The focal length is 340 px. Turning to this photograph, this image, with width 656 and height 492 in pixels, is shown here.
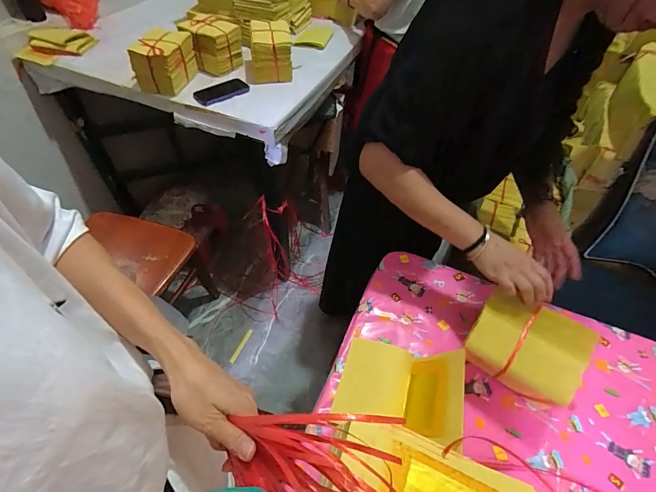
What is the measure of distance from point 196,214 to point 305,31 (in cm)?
87.9

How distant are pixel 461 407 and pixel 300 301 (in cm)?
105.9

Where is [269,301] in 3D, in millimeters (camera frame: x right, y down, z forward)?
(-260, 249, 1532)

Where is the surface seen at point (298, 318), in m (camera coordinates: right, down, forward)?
(-0.128, 0.315, 1.482)

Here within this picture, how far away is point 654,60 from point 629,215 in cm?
51.2

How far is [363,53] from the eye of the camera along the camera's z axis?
1304 millimetres

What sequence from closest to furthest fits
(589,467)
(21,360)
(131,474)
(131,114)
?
1. (21,360)
2. (131,474)
3. (589,467)
4. (131,114)

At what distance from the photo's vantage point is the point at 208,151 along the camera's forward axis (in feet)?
5.480

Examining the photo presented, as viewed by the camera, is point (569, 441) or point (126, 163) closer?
point (569, 441)

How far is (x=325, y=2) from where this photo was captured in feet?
4.497

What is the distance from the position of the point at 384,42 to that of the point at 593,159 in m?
0.798

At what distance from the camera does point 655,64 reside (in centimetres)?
108.8

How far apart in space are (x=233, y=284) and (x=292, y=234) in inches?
13.94

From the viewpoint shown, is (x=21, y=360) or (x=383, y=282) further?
(x=383, y=282)

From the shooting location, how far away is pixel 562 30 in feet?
1.807

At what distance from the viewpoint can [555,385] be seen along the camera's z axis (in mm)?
527

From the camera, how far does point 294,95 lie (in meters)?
1.062

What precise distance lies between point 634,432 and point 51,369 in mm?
819

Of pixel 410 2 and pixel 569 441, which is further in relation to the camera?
pixel 410 2

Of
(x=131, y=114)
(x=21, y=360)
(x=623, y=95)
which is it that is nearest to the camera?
(x=21, y=360)

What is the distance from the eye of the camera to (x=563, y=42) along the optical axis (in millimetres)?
566

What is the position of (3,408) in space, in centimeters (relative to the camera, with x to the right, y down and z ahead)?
(-15.7, 7.9, 16.6)

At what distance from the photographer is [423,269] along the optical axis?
0.763 metres
